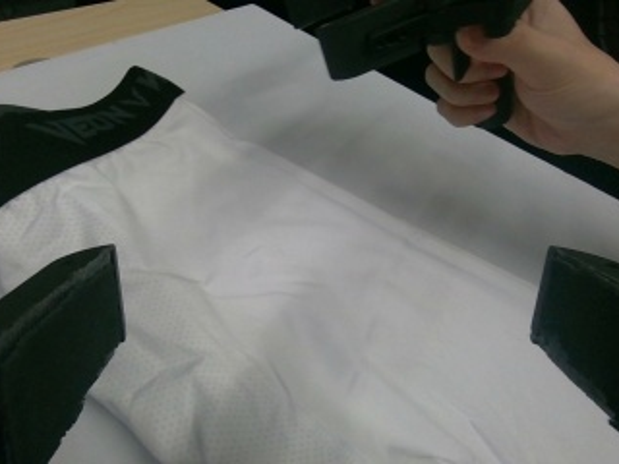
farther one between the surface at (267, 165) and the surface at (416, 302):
The surface at (267, 165).
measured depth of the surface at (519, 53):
20.3 centimeters.
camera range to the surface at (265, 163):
28.3 centimeters.
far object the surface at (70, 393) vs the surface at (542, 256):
The surface at (542, 256).
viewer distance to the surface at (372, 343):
21.5 centimeters.
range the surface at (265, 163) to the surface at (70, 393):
22.9 centimeters.
